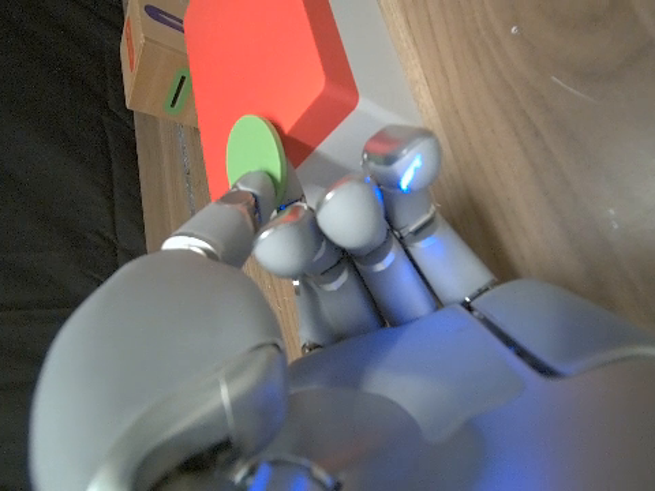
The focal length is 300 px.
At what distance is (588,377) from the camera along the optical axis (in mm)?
55

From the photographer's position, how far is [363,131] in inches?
5.96

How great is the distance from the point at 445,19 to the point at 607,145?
0.101 meters

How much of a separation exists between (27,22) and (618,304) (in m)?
1.010

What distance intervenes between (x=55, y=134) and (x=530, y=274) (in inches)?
32.26

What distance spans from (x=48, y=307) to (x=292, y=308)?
526 mm

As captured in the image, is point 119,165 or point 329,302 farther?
point 119,165

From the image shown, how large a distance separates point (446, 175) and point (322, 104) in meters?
0.078

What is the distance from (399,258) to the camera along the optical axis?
0.296 feet

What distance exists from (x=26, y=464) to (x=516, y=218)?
2.323ft

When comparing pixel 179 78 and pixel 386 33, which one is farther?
pixel 179 78

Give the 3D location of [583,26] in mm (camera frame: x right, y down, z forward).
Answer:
(104, -82, 127)

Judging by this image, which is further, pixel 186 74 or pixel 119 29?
pixel 119 29

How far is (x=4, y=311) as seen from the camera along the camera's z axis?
1.599 feet

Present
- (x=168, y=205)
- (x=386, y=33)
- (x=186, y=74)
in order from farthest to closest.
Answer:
(x=168, y=205) > (x=186, y=74) > (x=386, y=33)

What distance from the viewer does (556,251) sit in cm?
13.1

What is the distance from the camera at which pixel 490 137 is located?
15.1cm

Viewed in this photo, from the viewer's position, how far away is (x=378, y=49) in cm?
17.2

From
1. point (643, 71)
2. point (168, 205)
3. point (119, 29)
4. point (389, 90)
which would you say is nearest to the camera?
point (643, 71)

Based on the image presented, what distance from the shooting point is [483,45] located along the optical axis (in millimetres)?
154

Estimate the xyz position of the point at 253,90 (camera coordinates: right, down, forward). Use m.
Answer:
(-0.040, -0.076, 0.163)

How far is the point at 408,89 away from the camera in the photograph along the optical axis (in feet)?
0.593

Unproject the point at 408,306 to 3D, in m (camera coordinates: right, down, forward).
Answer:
(0.024, 0.017, 0.091)
